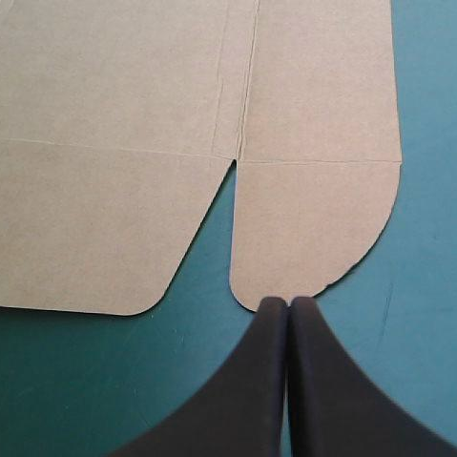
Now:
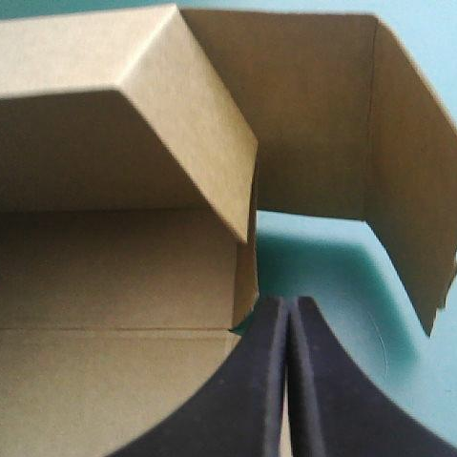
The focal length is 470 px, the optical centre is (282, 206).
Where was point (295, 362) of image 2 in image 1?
on the gripper
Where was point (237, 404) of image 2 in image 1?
on the gripper
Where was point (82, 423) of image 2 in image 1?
[26, 236]
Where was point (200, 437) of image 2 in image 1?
on the gripper
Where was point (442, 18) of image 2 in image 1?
out of view
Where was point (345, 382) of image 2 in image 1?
on the gripper
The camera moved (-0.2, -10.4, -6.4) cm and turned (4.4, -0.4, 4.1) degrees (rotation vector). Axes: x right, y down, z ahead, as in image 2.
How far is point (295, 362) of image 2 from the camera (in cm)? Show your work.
Same point in image 1: it moves with the camera, so can't triangulate
Depth by eye: about 9.5 cm
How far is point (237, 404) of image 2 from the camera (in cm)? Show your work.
Same point in image 1: it moves with the camera, so can't triangulate
Depth by eye: about 7.2 cm
